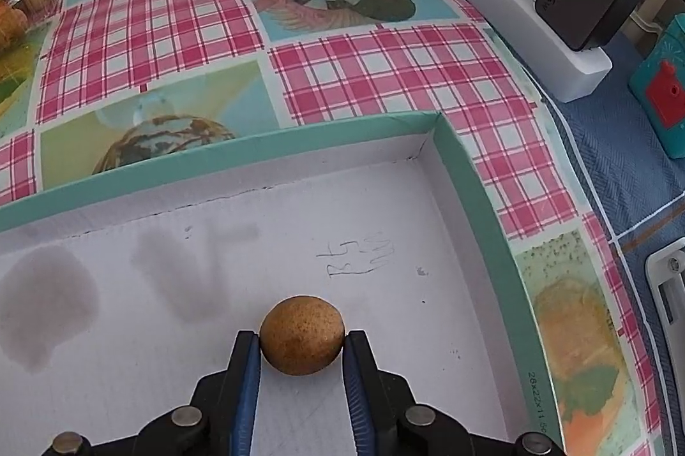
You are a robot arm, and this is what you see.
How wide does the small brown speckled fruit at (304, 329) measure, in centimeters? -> around 2.6cm
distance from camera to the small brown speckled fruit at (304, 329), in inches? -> around 4.5in
